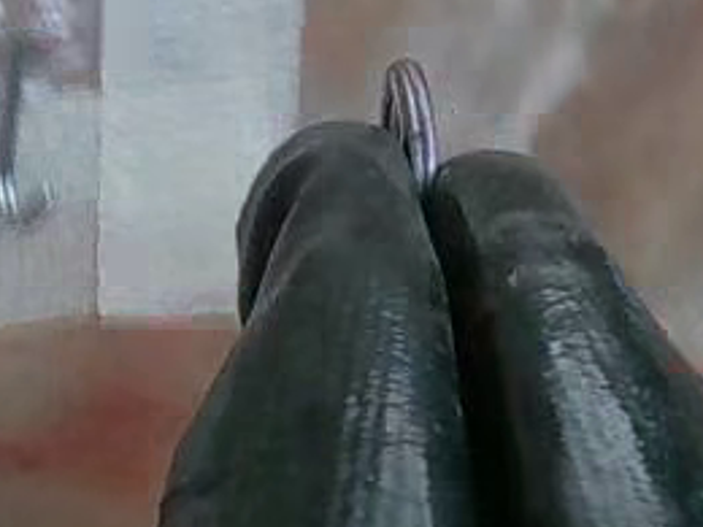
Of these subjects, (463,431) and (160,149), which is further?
(160,149)

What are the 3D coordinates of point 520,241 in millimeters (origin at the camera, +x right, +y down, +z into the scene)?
(11, -2, 75)

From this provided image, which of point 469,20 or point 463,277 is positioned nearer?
point 463,277

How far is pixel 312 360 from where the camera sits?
0.203ft

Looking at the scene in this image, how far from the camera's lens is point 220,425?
0.062 m

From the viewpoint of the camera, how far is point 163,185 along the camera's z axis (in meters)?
0.156

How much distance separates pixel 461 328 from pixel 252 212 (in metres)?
0.026

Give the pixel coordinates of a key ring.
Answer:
[409,95]

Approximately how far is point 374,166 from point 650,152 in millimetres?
161

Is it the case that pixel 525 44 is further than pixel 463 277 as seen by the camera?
Yes

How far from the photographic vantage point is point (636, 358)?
0.217 feet

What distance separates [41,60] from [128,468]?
0.070 m

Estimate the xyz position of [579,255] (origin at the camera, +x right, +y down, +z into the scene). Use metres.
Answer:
(0.015, -0.001, 0.074)

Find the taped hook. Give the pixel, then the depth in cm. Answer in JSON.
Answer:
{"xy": [6, 133], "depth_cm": 13.8}

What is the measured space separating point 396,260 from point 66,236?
0.296 ft

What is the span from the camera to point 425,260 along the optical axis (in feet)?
0.241

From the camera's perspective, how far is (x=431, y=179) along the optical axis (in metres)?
0.097

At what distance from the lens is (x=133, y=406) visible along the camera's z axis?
171 mm

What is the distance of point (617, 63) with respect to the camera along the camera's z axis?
0.214m
